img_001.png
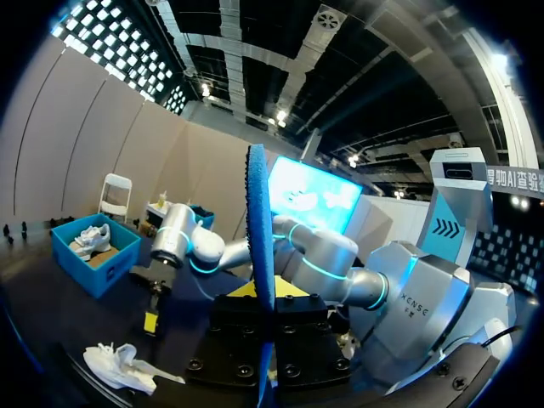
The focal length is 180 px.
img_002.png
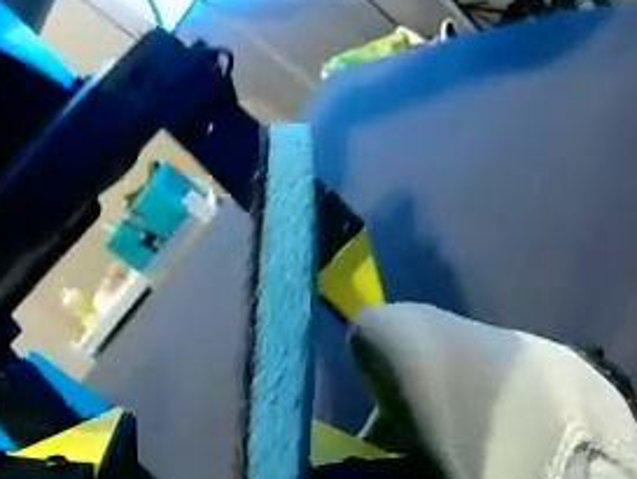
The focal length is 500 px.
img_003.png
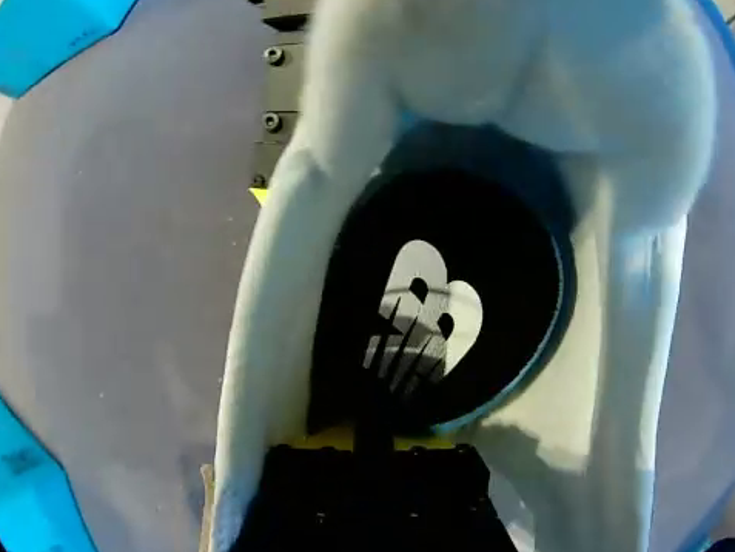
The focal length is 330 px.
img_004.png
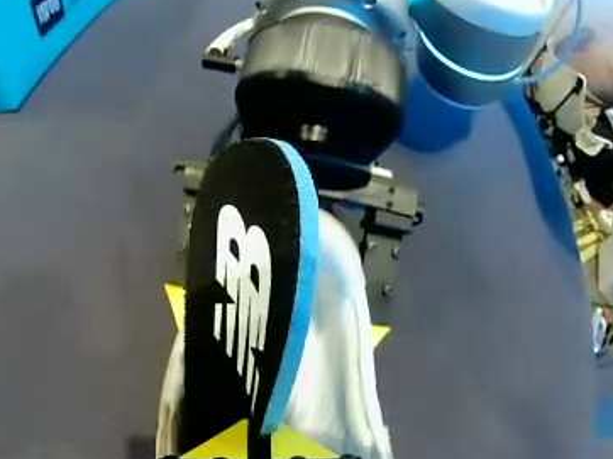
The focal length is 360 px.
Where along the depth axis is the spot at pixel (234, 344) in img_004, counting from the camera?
I'd estimate 0.10m.
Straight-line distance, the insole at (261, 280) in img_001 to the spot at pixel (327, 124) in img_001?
The distance is about 6.31m.
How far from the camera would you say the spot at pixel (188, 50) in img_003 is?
I'd say 0.15m.
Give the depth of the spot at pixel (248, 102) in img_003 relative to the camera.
I'd say 0.14m.
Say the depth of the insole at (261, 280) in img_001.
It's about 0.07m away.
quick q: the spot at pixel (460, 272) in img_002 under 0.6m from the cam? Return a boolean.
true
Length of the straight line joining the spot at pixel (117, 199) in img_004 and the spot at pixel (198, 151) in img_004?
It's about 0.08m.
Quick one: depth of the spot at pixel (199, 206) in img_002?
Around 1.66m.
